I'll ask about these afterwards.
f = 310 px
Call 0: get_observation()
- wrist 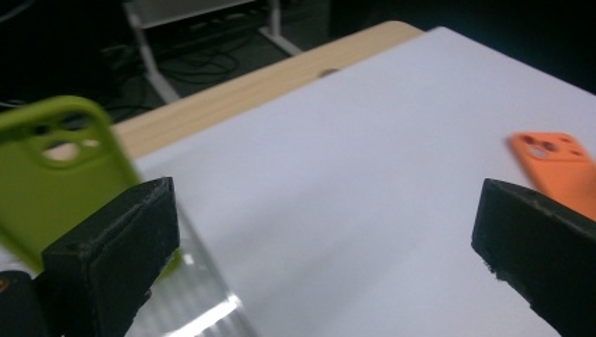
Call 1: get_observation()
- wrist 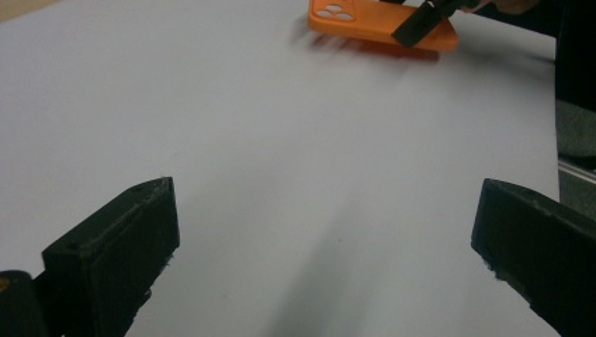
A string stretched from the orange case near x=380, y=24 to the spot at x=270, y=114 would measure 16.2 centimeters.
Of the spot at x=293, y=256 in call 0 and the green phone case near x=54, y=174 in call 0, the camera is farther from the spot at x=293, y=256 in call 0.
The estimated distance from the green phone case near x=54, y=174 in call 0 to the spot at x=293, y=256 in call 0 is 17.9 centimeters.
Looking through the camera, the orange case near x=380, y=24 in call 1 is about 31.3 centimeters away.
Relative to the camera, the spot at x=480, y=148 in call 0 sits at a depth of 35.5 centimeters.
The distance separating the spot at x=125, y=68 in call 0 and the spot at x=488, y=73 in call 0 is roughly 181.1 centimeters.
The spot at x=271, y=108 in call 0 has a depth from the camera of 39.3 centimeters.
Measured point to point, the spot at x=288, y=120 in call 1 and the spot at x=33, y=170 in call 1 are 17.7 centimeters apart.
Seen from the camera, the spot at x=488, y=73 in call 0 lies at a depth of 45.5 centimeters.
